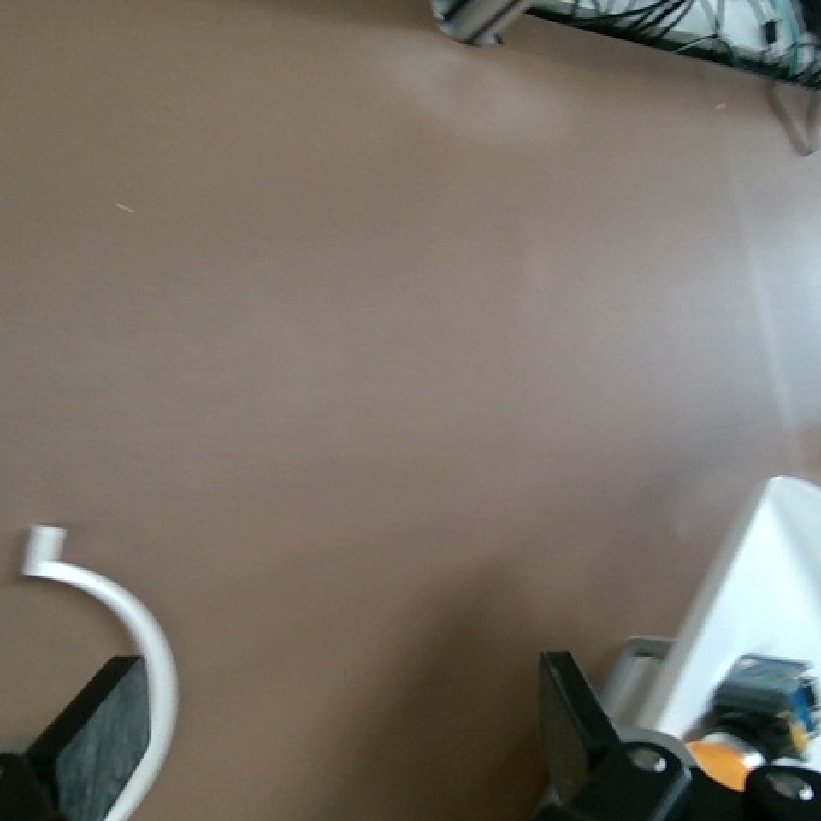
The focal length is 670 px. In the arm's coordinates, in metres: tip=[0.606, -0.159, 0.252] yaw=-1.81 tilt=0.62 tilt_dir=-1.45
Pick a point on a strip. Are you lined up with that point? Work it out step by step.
Strip: pixel (117, 609)
Spot straight below the gripper: (120, 576)
Offset right in the picture ~ -0.004 m
Offset up in the picture ~ -0.016 m
Picture right, in the arm's axes = (cos(yaw), sin(yaw)) = (cos(-1.81), sin(-1.81)) = (-0.237, -0.972)
Picture up, in the arm's axes = (-sin(yaw), cos(yaw)) = (0.972, -0.237)
Move = offset right * picture right + offset up * picture up = -0.004 * (-0.237, -0.972) + (-0.016) * (0.972, -0.237) = (-0.015, 0.008) m
New position = tip + move = (0.606, -0.159) + (-0.015, 0.008) = (0.591, -0.151) m
Length of the move = sqrt((-0.015)**2 + 0.008**2) = 0.017 m
Lined up (within 0.02 m)? 0.017 < 0.02, so yes
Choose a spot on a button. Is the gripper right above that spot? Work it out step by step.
Button: pixel (760, 710)
Spot straight below the gripper: (120, 576)
Offset right in the picture ~ 0.332 m
Offset up in the picture ~ -0.090 m
Picture right, in the arm's axes = (cos(yaw), sin(yaw)) = (cos(-1.81), sin(-1.81)) = (-0.237, -0.972)
Picture up, in the arm's axes = (-sin(yaw), cos(yaw)) = (0.972, -0.237)
Move = offset right * picture right + offset up * picture up = 0.332 * (-0.237, -0.972) + (-0.090) * (0.972, -0.237) = (-0.166, -0.301) m
New position = tip + move = (0.606, -0.159) + (-0.166, -0.301) = (0.440, -0.460) m
Length of the move = sqrt((-0.166)**2 + (-0.301)**2) = 0.344 m
Lined up (within 0.02 m)? 0.344 >= 0.02, so no
